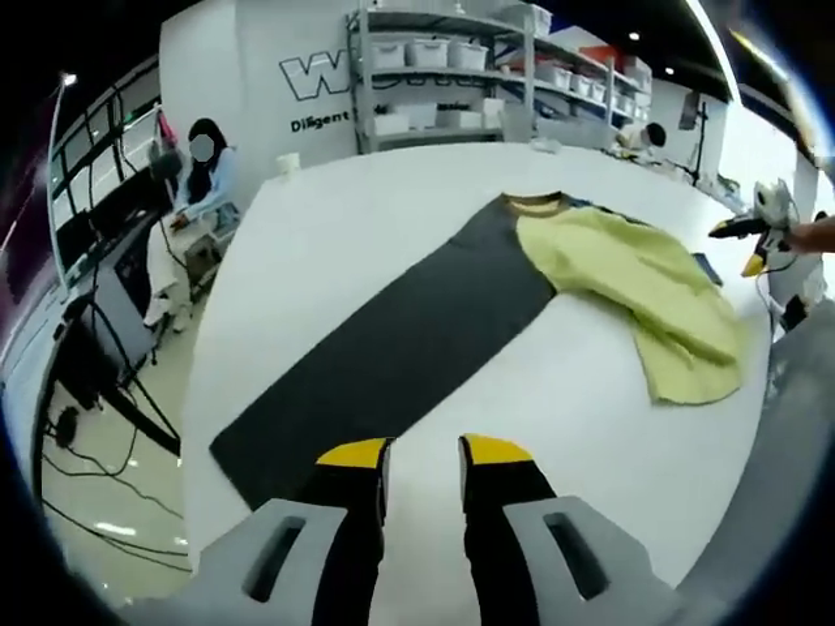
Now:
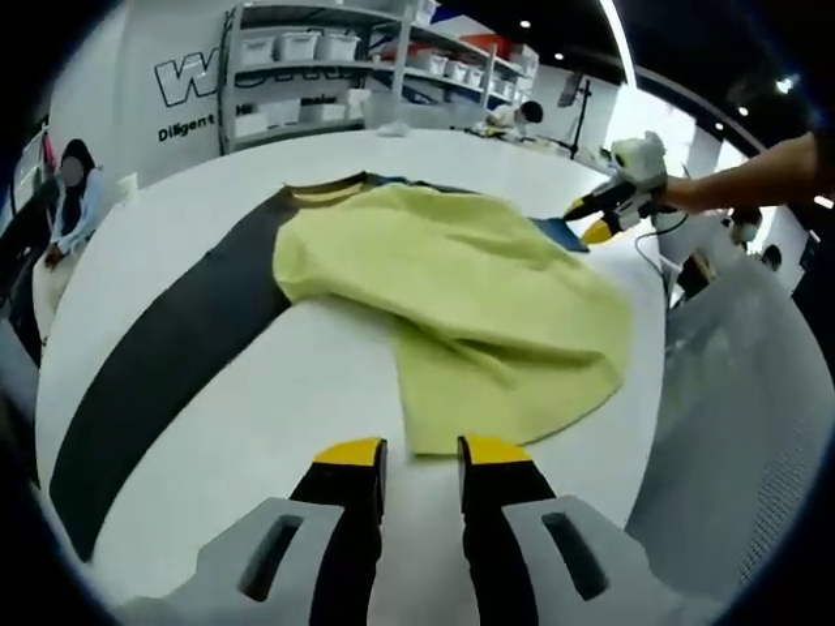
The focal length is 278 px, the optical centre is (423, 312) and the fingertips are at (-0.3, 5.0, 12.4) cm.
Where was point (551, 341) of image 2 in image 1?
[712, 343]
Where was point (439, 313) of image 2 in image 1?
[660, 314]
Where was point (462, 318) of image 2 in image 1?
[670, 319]
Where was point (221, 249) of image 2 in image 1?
[463, 239]
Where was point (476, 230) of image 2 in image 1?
[656, 256]
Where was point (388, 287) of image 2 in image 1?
[628, 292]
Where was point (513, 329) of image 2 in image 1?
[691, 332]
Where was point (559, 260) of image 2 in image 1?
[708, 289]
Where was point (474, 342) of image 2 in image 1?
[673, 335]
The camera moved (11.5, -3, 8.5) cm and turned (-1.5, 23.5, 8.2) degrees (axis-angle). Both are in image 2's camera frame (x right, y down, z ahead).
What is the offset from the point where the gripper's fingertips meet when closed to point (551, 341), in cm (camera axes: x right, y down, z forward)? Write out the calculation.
Match in image 1: (712, 343)
Lens distortion: too large to triangulate
Depth by eye ~ 17.8 cm
Right of the camera ~ 8.9 cm
Down from the camera ~ 2.0 cm
From the fingertips = (right, down, depth) - fingertips = (8.9, 2.0, 17.8) - (-0.3, 5.0, 12.4) = (9.2, -3.0, 5.4) cm
If I closed now, would that point be between the fingertips? no
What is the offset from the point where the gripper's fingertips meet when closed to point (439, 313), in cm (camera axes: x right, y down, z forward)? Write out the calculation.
Match in image 1: (660, 314)
Lens distortion: too large to triangulate
Depth by eye ~ 17.1 cm
Right of the camera = (x - centre x) * depth / focal length = (439 - 423) * 17.1 / 278 = 1.0 cm
Down from the camera = (y - centre y) * depth / focal length = (313 - 312) * 17.1 / 278 = 0.1 cm
From the fingertips = (right, down, depth) - fingertips = (1.0, 0.1, 17.1) - (-0.3, 5.0, 12.4) = (1.3, -4.9, 4.7) cm
If I closed now, would that point be between the fingertips? no
